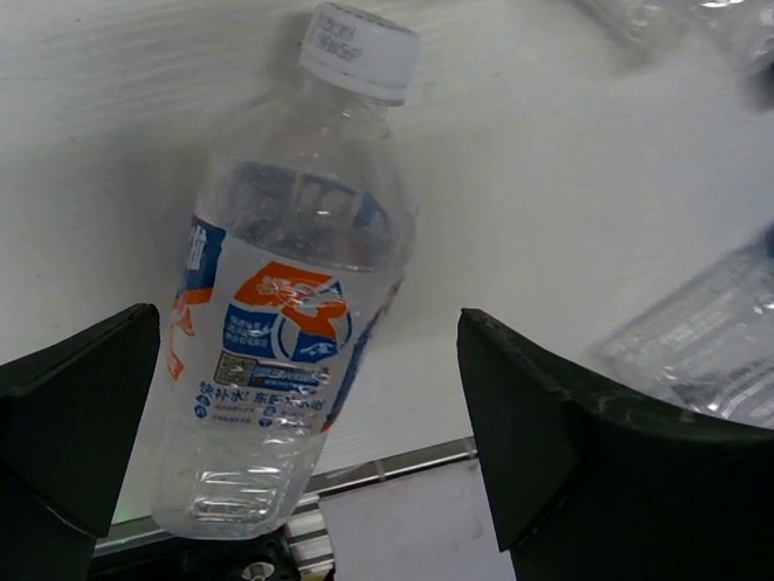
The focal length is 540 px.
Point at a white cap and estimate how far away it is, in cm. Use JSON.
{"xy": [355, 50], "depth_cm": 13.2}
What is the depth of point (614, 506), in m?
0.066
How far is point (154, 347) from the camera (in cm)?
14.9
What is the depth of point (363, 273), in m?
0.148
